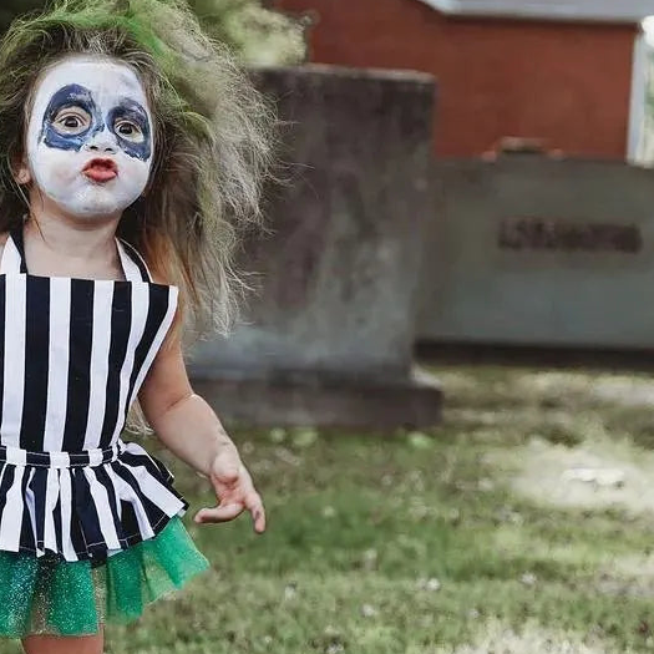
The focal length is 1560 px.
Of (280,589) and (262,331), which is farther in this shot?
(262,331)

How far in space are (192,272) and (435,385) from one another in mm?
5492

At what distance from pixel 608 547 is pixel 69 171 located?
3.59 meters

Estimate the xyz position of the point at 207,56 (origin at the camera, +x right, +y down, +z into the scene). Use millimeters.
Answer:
(-233, -526, 3056)

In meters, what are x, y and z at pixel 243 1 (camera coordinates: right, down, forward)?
(-1.39, -5.38, 26.07)

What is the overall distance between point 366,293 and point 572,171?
463 cm

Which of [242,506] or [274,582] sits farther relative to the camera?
[274,582]

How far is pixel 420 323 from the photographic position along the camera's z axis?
12.7 metres

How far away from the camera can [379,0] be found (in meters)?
27.6

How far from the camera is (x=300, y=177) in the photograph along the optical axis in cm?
840

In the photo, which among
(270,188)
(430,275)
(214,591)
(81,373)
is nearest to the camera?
(81,373)

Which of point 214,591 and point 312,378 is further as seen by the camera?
point 312,378

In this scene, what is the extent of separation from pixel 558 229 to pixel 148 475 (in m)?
10.3

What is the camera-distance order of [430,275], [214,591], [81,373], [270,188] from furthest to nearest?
[430,275] > [270,188] > [214,591] > [81,373]

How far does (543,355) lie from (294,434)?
5.00m

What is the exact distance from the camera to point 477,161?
12.7 metres

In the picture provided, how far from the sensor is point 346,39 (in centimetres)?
2795

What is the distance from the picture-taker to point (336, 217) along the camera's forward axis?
851 centimetres

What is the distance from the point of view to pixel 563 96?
27555mm

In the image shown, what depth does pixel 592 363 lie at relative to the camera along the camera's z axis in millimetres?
12701

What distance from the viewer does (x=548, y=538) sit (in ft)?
19.4

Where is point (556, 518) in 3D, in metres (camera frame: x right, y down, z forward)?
(0.91, 0.77, 6.29)

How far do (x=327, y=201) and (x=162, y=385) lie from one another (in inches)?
221
